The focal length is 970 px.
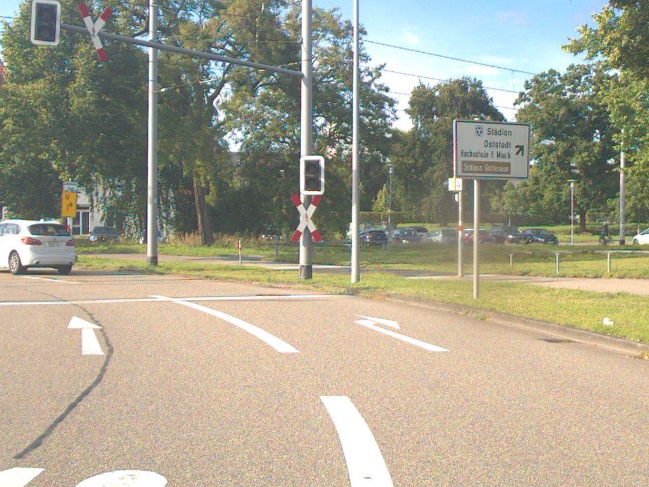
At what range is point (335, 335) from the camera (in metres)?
13.3

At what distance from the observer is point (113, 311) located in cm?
1681

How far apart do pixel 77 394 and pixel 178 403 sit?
0.97 meters

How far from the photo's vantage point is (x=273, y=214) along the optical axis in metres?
54.9

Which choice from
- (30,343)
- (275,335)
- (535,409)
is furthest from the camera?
(275,335)

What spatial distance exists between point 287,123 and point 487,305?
128 ft

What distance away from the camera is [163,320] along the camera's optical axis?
601 inches

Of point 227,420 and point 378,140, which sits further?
point 378,140

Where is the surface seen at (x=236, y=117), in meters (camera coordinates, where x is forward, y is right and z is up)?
(53.15, -4.83, 6.59)

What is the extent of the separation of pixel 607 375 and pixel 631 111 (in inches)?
752

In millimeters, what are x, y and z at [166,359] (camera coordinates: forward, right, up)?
(10751, -1726, -1212)

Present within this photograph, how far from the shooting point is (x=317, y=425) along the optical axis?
24.4 feet

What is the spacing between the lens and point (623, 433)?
7118mm

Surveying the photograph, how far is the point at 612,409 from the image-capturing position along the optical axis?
313 inches

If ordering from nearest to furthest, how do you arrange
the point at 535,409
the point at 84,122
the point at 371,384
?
the point at 535,409 → the point at 371,384 → the point at 84,122

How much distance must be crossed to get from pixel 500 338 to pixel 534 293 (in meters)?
7.70

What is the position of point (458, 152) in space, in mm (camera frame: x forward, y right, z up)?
(18853, 2621, 1705)

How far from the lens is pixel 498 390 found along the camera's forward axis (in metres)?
9.03

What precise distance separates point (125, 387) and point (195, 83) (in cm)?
3200

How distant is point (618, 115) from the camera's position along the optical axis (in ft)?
90.1

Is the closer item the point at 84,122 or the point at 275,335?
the point at 275,335

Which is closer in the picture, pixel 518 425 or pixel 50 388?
pixel 518 425

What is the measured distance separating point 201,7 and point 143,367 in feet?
118
